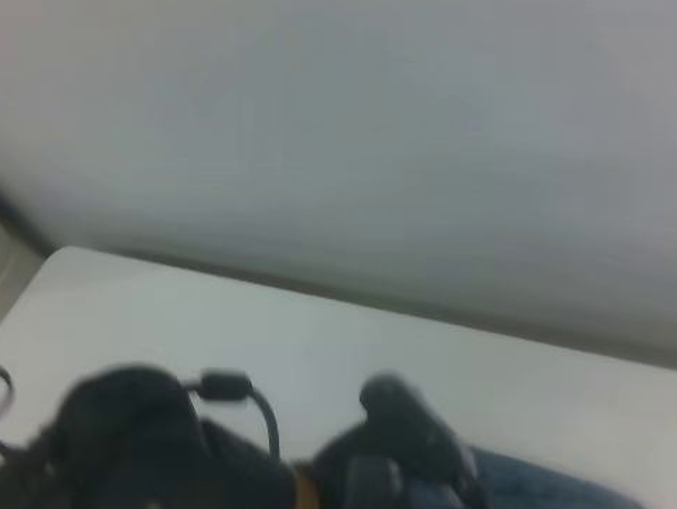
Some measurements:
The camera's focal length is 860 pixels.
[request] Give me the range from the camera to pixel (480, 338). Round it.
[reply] 74cm, roughly.
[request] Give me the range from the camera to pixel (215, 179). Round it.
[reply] 81cm, roughly.
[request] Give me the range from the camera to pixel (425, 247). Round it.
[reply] 77cm, roughly.
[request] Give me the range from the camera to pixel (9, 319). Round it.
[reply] 104cm, roughly.
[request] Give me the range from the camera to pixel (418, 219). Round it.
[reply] 73cm, roughly.
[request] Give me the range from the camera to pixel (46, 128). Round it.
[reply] 86cm, roughly.
